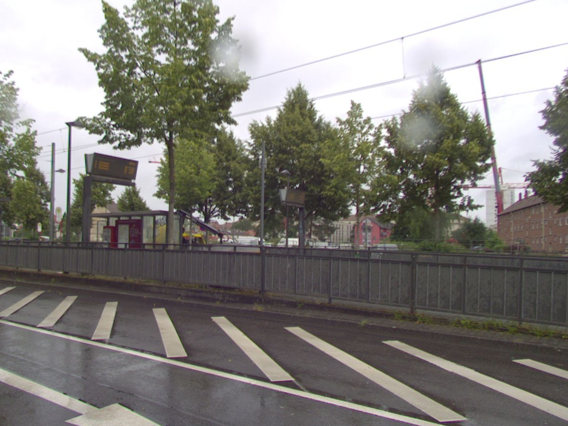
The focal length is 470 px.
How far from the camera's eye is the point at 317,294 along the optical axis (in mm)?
8446

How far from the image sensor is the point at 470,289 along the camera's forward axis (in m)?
7.19

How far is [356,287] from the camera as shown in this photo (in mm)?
8124

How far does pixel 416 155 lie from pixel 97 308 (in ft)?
75.6

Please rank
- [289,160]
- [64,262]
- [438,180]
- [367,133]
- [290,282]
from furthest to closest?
1. [289,160]
2. [438,180]
3. [367,133]
4. [64,262]
5. [290,282]

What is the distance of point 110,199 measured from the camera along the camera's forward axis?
1235 inches

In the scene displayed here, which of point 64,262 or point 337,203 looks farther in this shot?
point 337,203

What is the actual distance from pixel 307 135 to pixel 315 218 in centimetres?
848

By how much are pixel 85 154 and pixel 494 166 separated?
1012 inches

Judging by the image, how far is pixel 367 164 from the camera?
2079 cm

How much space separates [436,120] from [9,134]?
23168mm

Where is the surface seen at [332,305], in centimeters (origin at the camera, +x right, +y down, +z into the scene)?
(81, 155, 822)

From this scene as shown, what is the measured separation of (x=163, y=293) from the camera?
33.9ft

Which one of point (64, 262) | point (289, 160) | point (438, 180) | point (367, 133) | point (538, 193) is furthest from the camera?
point (289, 160)

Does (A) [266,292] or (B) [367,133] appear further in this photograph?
(B) [367,133]

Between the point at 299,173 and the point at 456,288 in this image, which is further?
the point at 299,173

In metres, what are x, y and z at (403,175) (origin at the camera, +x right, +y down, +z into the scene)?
(7.43, -2.27, 31.05)

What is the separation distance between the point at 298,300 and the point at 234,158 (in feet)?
110

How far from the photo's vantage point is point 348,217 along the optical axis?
34.8 metres

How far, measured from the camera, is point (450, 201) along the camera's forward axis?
32.2 metres

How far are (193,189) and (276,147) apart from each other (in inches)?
390

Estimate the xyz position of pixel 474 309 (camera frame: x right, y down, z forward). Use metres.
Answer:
(2.71, 1.37, 7.18)

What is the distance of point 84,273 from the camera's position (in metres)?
12.3
